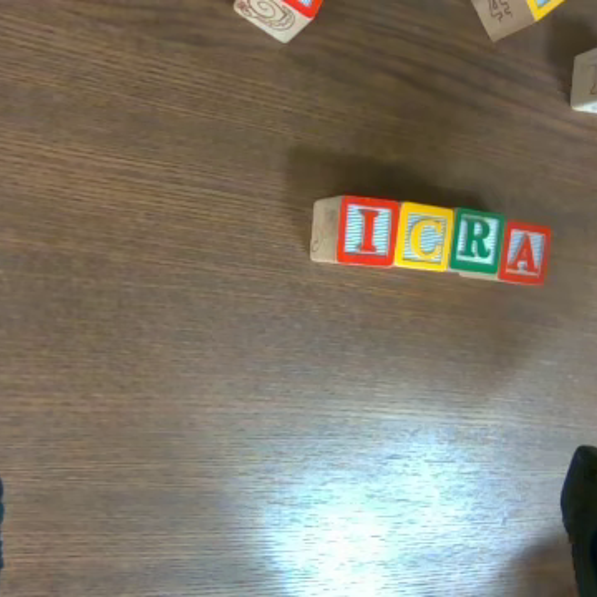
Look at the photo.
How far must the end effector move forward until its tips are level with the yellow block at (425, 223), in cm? 17.2 cm
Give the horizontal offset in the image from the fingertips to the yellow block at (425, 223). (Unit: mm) right by 75 mm
